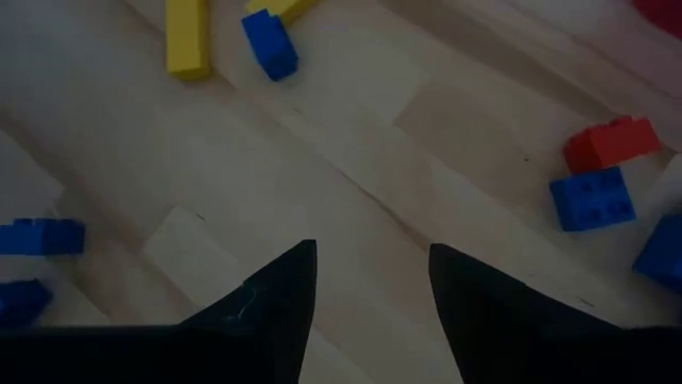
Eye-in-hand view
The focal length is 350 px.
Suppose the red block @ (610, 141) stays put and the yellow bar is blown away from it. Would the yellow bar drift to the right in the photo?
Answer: No
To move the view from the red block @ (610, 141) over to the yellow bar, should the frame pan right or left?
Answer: Left
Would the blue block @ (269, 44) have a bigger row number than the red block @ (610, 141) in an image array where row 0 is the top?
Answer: No
